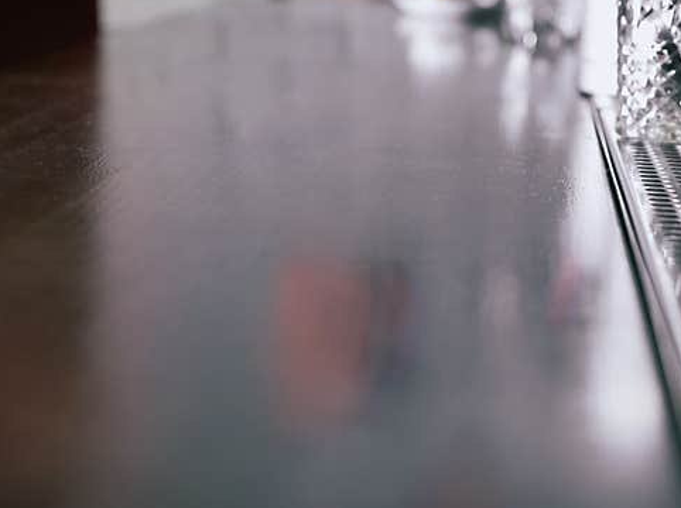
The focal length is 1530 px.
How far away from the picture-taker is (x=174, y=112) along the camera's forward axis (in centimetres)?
146

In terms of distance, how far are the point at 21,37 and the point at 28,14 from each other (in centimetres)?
6

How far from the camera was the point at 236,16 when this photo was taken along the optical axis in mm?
2856

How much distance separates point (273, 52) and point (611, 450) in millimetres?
1660

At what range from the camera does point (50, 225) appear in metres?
0.92

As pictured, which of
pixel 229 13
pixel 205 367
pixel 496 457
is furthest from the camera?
pixel 229 13

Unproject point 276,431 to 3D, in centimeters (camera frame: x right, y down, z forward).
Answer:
(-2, 6, 55)

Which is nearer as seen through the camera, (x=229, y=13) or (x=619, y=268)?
(x=619, y=268)

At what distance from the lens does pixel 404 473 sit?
0.51 metres

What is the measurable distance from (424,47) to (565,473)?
1839 mm

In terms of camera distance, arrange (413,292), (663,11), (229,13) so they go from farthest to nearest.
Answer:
(229,13) → (663,11) → (413,292)

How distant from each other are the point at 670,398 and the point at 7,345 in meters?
0.28

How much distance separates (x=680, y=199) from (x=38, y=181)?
44cm

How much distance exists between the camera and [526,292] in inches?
30.1

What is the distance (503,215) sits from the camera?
0.97 metres

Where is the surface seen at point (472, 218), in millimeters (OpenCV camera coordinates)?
(83, -23, 956)

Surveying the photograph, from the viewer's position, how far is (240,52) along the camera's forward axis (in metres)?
2.13

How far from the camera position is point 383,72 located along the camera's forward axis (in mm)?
1916

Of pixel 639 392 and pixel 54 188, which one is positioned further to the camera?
pixel 54 188

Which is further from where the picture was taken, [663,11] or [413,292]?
[663,11]

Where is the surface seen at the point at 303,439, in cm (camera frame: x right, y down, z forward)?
(-1, 7, 55)

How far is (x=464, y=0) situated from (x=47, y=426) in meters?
2.33

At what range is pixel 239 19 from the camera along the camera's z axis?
2.78 metres
